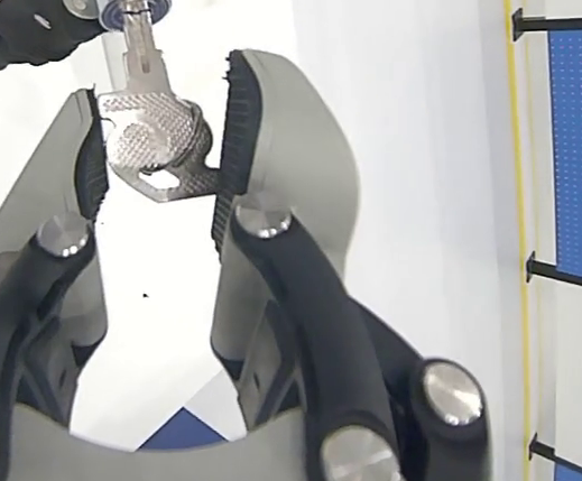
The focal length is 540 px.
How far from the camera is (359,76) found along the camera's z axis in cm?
178.8

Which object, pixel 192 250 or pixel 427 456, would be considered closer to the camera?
pixel 427 456

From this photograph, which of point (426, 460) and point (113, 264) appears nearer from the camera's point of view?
point (426, 460)

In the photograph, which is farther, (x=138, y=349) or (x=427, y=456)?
(x=138, y=349)

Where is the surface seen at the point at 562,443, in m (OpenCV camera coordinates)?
(1.788, 1.326, 4.331)

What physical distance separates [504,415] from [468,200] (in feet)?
5.042

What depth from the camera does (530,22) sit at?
3036 mm

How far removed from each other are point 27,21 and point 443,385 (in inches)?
6.12

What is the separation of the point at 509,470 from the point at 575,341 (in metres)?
0.885

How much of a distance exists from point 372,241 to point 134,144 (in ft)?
6.511

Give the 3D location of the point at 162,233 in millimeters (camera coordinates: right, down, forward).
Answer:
(-124, -4, 514)

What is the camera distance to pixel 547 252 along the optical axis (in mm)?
3666

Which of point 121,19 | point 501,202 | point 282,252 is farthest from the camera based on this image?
point 501,202

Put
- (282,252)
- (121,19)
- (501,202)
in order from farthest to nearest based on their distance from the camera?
(501,202) → (121,19) → (282,252)

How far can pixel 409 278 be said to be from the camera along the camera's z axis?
234.8cm

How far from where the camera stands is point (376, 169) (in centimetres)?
199.0

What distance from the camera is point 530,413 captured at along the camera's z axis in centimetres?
412.0

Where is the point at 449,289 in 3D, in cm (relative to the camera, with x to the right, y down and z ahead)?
(68.4, 20.4, 268.6)

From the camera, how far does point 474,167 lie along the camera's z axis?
8.829 feet

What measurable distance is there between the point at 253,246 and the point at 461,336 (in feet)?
9.674

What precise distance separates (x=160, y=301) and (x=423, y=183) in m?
1.902

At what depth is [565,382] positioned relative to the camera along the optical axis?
408.5 centimetres

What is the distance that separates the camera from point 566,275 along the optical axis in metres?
3.682
